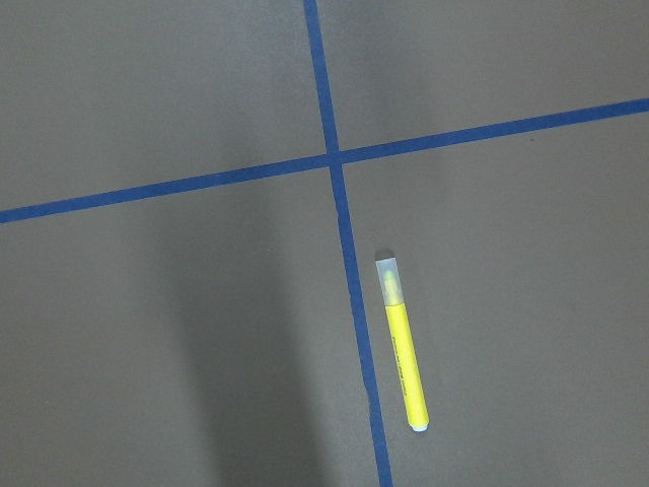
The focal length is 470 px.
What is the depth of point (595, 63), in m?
0.357
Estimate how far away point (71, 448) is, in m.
0.385
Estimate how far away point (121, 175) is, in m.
0.380
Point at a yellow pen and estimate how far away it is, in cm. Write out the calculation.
Location: (388, 274)
Edges: (384, 258), (420, 431)
Size in pixels = √((420 − 384)² + (431 − 258)²) = 177 px
Actual size ≈ 13.5 cm
Distance = focal length × actual size ÷ size in pixels = 470 × 13.5 ÷ 177 = 35.8 cm
